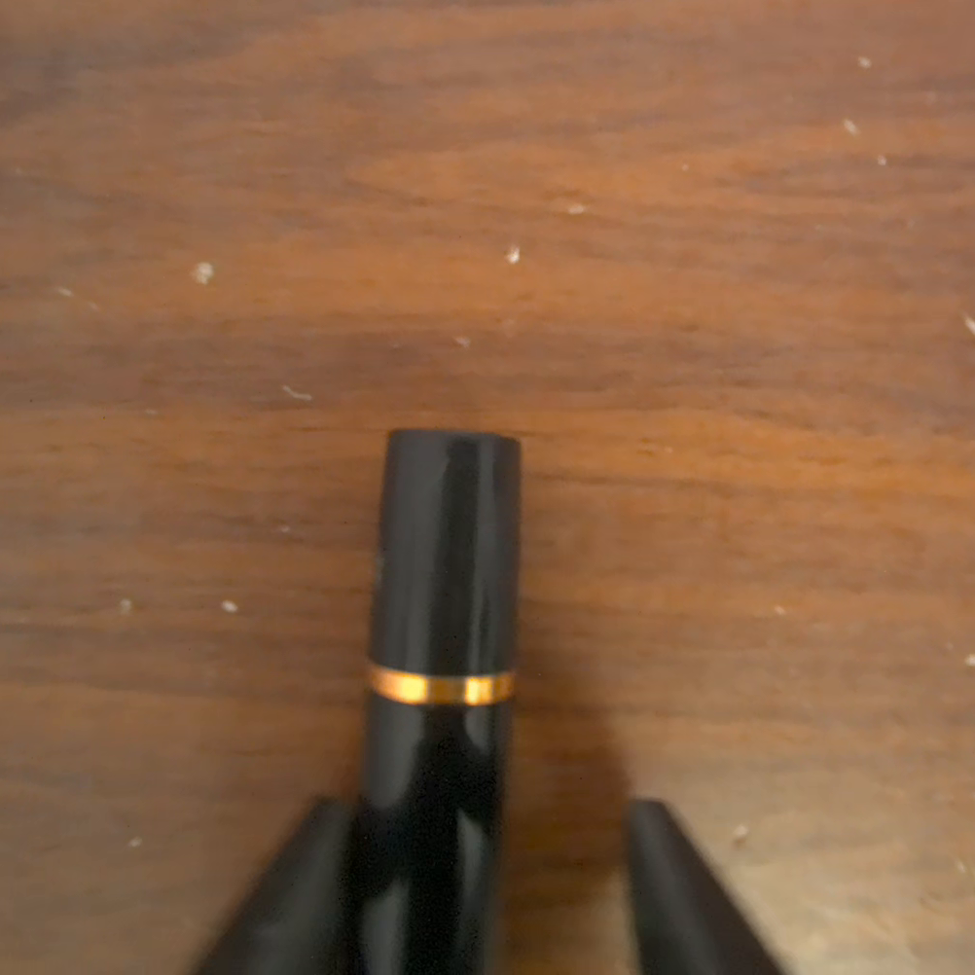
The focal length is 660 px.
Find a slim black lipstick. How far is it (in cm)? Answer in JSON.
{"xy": [438, 839], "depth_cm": 7.5}
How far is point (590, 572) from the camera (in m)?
0.10
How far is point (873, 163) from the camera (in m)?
0.11
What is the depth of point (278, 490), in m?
0.10
